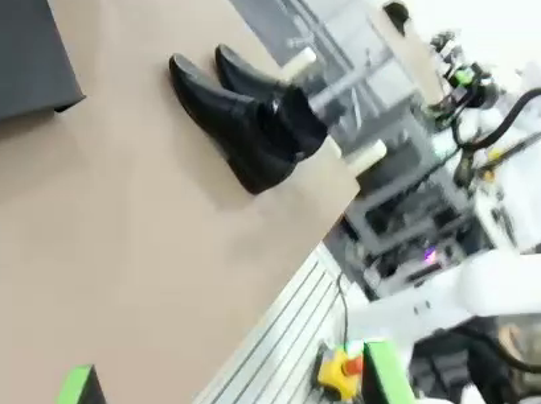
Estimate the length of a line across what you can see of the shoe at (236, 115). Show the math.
Actual size ~ 22.4 cm
Endpoints: (202, 71), (284, 178)
Apparent size = sqrt((284 - 202)**2 + (178 - 71)**2) = 135 px
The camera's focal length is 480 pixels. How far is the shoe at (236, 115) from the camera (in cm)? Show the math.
Depth = focal length * actual size / apparent size = 480 * 22.4 / 135 = 79.6 cm
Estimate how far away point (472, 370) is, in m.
2.453
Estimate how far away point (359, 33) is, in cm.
367.4
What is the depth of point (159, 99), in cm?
72.4
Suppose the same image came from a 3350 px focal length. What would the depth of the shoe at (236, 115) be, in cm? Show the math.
Depth = focal length * actual size / apparent size = 3350 * 22.4 / 135 = 555.9 cm
